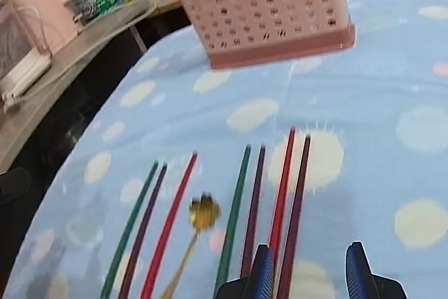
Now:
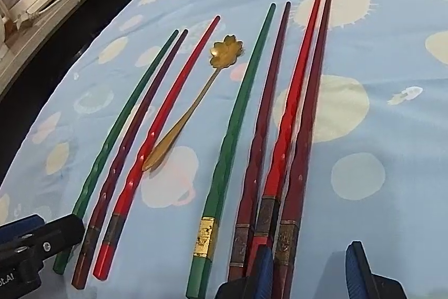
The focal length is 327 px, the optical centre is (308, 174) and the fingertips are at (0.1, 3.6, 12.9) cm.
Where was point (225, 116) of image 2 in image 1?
[208, 294]
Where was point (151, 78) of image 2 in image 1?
[137, 222]
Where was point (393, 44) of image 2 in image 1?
[362, 221]
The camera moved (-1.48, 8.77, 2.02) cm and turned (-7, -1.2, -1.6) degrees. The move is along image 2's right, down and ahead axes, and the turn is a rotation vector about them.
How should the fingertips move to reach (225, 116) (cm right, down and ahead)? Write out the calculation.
In image 1: (208, 294)
Lens distortion: too large to triangulate
Estimated depth ~ 19.1 cm
Right of the camera ~ -5.0 cm
Down from the camera ~ -3.6 cm
Offset = (right, down, depth) - fingertips = (-5.0, -3.6, 19.1) - (0.1, 3.6, 12.9) = (-5.1, -7.2, 6.2) cm
If I closed now, would that point be between the fingertips? no
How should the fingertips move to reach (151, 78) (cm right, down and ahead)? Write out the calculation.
In image 1: (137, 222)
Lens distortion: too large to triangulate
Estimated depth ~ 24.5 cm
Right of the camera ~ -13.3 cm
Down from the camera ~ -8.2 cm
Offset = (right, down, depth) - fingertips = (-13.3, -8.2, 24.5) - (0.1, 3.6, 12.9) = (-13.4, -11.8, 11.6) cm
If I closed now, would that point be between the fingertips? no
